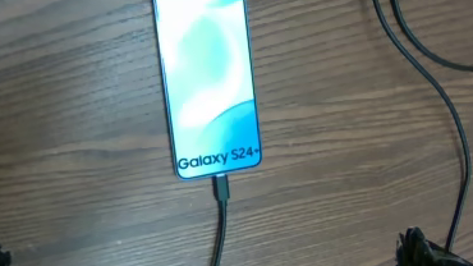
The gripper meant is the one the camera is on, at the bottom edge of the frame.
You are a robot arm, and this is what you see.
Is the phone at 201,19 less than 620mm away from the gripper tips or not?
yes
